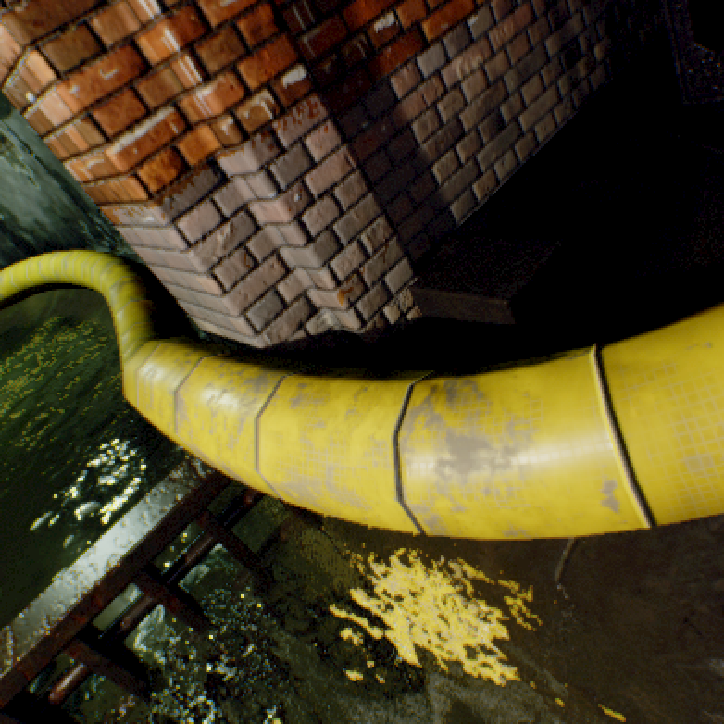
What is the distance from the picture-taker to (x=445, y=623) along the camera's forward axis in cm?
201

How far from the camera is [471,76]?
239 cm

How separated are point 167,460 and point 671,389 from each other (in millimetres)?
3369

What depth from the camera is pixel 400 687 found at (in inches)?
76.9

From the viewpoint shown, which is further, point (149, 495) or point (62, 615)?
point (149, 495)

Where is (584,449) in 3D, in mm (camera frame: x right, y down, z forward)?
(448, 173, 1163)

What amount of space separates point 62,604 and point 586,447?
6.42 feet

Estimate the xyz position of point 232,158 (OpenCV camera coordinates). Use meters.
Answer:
(-0.40, -0.64, 1.89)

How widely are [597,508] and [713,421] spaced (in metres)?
0.29

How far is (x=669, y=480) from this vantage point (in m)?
1.10

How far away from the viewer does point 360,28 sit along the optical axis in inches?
81.3

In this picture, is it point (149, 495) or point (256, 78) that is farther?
point (149, 495)

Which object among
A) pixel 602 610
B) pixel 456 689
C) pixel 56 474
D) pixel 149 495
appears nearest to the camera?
pixel 602 610

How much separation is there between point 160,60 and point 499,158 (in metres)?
1.43

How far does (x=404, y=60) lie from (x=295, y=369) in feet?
4.11

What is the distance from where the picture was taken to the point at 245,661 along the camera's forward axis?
2.54 m

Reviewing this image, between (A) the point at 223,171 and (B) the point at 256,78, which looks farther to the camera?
(A) the point at 223,171

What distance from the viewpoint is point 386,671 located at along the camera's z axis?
79.6 inches

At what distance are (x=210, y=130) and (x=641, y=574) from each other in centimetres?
185

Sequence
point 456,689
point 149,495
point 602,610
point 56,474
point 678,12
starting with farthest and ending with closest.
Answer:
point 56,474
point 149,495
point 678,12
point 456,689
point 602,610

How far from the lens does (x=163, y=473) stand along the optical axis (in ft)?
12.4

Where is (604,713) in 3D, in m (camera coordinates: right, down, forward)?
(0.65, 0.94, 1.56)

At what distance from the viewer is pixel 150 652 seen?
287cm
